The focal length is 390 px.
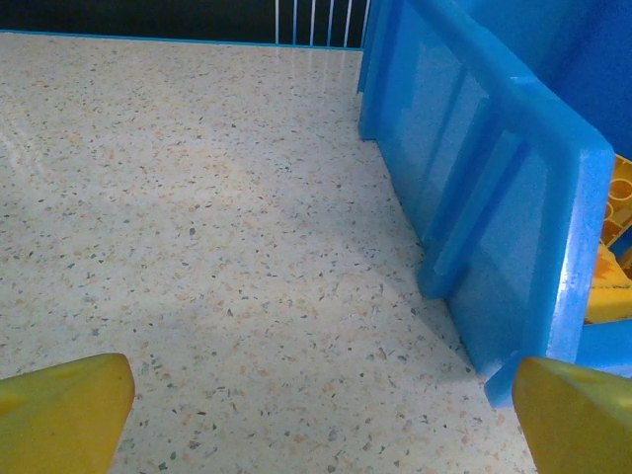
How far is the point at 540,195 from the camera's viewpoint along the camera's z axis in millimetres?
112

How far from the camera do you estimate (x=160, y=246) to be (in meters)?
0.207

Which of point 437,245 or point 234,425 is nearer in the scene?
point 234,425

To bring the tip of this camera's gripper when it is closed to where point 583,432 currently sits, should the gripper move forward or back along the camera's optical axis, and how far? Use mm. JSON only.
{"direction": "back", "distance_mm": 23}

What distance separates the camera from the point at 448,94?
160 millimetres

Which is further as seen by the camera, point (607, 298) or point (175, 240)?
point (175, 240)

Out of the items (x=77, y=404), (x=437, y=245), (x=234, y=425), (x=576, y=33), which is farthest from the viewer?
(x=576, y=33)

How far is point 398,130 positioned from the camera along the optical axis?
9.07 inches

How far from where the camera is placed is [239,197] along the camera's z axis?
236 millimetres

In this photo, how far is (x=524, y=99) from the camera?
0.114 m

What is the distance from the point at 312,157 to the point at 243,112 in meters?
0.075

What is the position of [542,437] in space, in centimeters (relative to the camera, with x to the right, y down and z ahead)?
(4.9, 4.3, 8.2)

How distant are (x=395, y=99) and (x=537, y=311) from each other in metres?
0.157

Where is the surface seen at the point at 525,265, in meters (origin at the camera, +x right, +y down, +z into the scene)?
(0.068, 0.009, 0.124)

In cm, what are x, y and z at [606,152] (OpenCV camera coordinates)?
(7.4, -2.1, 9.7)

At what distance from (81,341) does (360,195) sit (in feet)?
0.556

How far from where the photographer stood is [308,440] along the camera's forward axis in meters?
0.149

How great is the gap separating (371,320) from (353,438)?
0.054 m

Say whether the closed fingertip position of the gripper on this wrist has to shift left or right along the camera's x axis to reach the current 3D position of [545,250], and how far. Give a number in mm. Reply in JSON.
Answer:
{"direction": "right", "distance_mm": 64}

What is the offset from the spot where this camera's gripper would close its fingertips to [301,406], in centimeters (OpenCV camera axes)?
(-0.7, 3.6, 6.5)

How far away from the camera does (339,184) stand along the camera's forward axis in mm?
250

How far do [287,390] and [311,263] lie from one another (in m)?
0.068

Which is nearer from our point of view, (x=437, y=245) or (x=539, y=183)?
(x=539, y=183)

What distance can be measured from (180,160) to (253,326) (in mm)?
133

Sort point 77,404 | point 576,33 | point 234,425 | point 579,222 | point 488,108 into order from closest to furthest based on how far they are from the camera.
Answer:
point 77,404 → point 579,222 → point 488,108 → point 234,425 → point 576,33

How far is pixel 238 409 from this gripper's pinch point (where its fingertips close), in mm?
79

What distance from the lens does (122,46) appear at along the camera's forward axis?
35.5 cm
